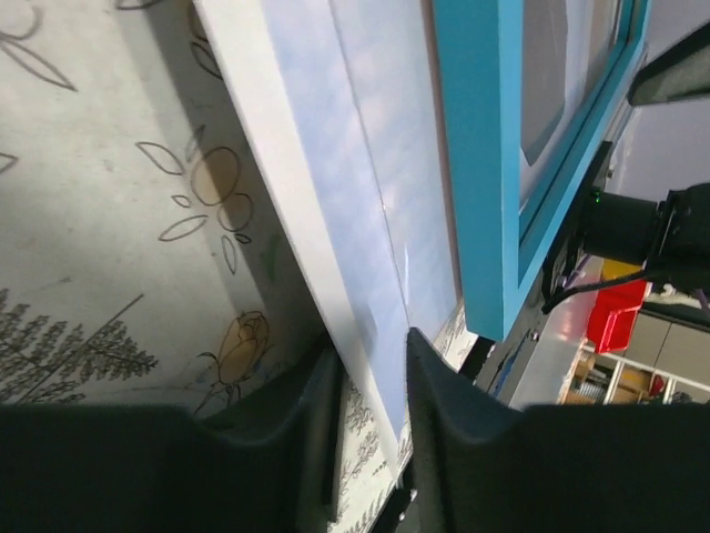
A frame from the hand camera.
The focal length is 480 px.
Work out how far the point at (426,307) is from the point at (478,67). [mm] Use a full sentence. The distance from the point at (426,307) to the point at (478,67) is 95 millimetres.
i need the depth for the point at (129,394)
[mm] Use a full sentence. The estimated depth of the point at (129,394) from the camera is 97 millimetres.
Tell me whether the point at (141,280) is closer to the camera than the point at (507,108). yep
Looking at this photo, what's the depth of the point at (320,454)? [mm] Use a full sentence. From the lens, the point at (320,454) is about 89 millimetres away.
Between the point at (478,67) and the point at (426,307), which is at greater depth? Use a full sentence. Of the point at (478,67) and the point at (426,307), the more remote from the camera is the point at (426,307).
